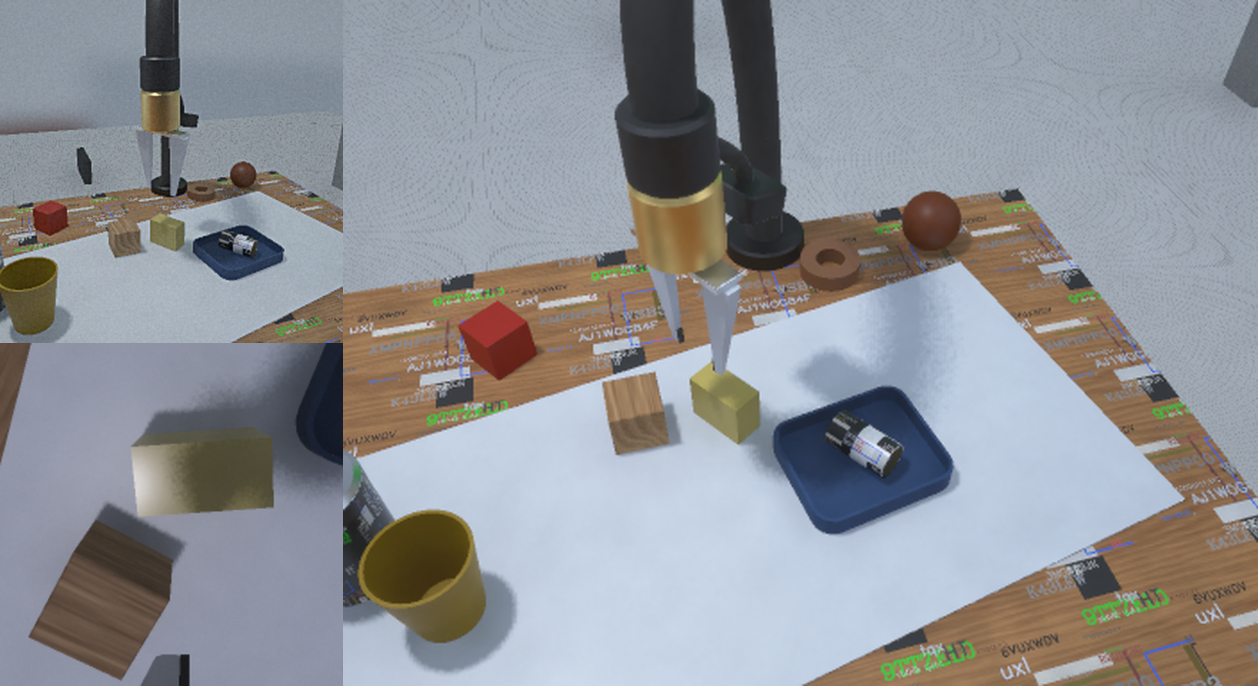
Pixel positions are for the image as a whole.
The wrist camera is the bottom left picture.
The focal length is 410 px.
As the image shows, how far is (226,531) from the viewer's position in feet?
0.744

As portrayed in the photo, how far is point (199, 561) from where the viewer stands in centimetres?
23.3

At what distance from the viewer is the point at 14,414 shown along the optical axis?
0.696ft

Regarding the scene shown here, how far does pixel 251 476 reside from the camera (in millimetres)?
169
